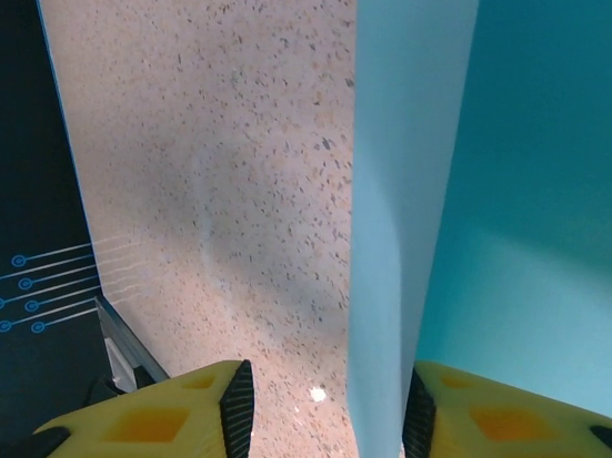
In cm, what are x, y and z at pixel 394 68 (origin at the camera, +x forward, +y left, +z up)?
(13.4, -2.8, 5.0)

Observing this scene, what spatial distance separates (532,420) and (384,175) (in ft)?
0.311

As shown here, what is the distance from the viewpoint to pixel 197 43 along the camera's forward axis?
0.766 ft

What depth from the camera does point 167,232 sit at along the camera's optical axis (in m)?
0.349

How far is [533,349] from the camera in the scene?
11.9cm

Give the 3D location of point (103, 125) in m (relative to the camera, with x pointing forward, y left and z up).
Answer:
(0.430, 0.199, 0.102)

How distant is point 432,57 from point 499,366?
3.68 inches

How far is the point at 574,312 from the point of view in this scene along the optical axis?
107 millimetres

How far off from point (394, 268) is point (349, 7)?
0.298 ft

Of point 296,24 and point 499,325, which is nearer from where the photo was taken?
point 499,325

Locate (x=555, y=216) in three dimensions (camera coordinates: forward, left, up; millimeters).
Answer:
(105, -62, 3)

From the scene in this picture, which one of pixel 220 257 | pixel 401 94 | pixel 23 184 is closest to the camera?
pixel 401 94

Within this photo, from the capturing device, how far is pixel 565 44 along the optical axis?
94 millimetres

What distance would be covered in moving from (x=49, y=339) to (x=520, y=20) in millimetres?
777

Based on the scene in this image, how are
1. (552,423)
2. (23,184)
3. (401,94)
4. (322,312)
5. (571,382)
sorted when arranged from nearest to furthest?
(552,423) → (571,382) → (401,94) → (322,312) → (23,184)

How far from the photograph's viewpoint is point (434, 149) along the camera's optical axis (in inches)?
5.06

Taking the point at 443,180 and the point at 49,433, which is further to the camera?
the point at 443,180

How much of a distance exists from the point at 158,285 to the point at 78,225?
35.0 centimetres

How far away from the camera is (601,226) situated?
0.320ft

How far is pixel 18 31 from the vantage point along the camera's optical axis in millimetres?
582

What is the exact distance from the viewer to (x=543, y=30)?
97 mm

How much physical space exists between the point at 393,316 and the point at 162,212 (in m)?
0.240
